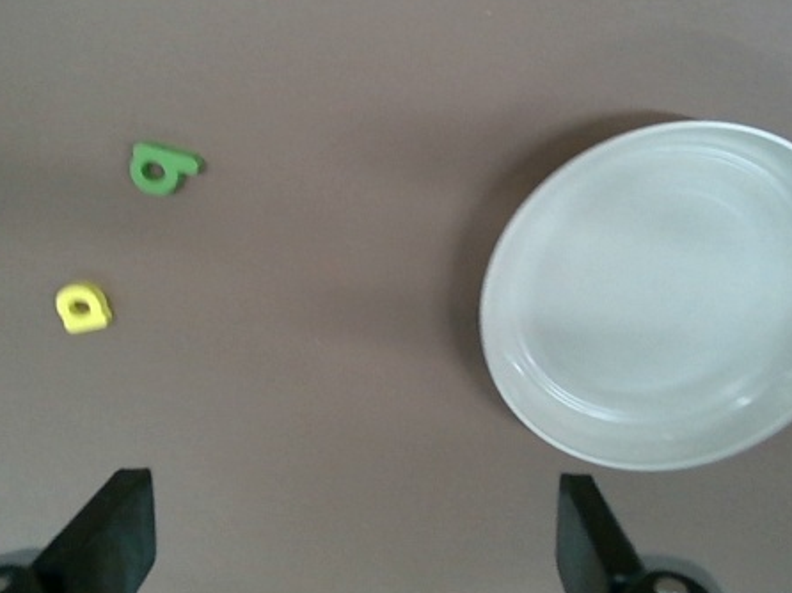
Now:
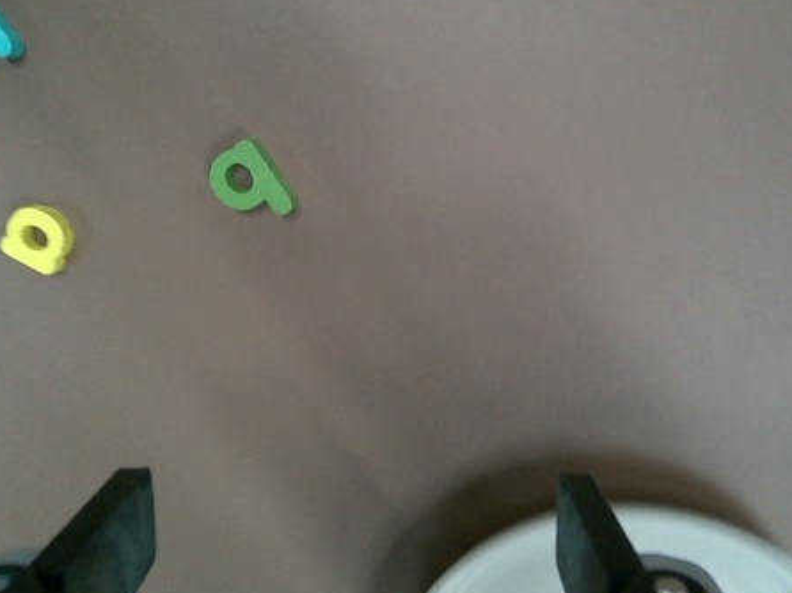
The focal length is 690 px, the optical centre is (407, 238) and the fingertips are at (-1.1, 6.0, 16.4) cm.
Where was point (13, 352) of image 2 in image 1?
[131, 389]
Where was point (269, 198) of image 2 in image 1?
[181, 169]
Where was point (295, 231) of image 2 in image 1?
[215, 176]
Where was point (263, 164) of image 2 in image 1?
[158, 150]
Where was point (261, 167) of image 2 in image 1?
[159, 154]
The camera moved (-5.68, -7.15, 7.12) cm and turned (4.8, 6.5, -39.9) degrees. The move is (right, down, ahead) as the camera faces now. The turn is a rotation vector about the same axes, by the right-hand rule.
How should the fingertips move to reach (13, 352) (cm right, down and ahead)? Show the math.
Match in image 1: (131, 389)
Lens distortion: small
Without the rotation = (131, 389) rotated by (-4.8, -6.5, 39.9) degrees = (-18, 200)
Shift in y = 200 − 352 = -152 px
Pixels from centre = 200 − 238 = -38 px
Depth = (focal length × move down − pixels from centre × move ahead) ÷ shift = (690 × (-7.15) − (-38) × 7.12) ÷ (-152) = (-4933.5 − (-270.56)) ÷ (-152) = -4662.94 ÷ (-152) = 30.7 cm
Right of the camera ≈ -17.7 cm
Down from the camera ≈ 5.1 cm
From the fingertips = (right, down, depth) − fingertips = (-17.7, 5.1, 30.7) − (-1.1, 6.0, 16.4) = (-16.6, -0.9, 14.3) cm
Would the fingertips close on that exact spot? no
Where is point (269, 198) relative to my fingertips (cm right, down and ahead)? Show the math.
Match in image 1: (181, 169)
Lens distortion: small
Without the rotation = (181, 169) rotated by (-4.8, -6.5, 39.9) degrees = (182, 63)
Shift in y = 63 − 198 = -135 px
Pixels from centre = 63 − 238 = -175 px
Depth = (focal length × move down − pixels from centre × move ahead) ÷ shift = (690 × (-7.15) − (-175) × 7.12) ÷ (-135) = (-4933.5 − (-1246)) ÷ (-135) = -3687.5 ÷ (-135) = 27.3 cm
Right of the camera = (x − centre x) × depth ÷ focal length = (269 − 407) × 27.3 ÷ 690 = -5.5 cm
Down from the camera = (y − centre y) × depth ÷ focal length = (198 − 238) × 27.3 ÷ 690 = -1.6 cm
From the fingertips = (right, down, depth) − fingertips = (-5.5, -1.6, 27.3) − (-1.1, 6.0, 16.4) = (-4.4, -7.6, 10.9) cm
Would the fingertips close on that exact spot? no
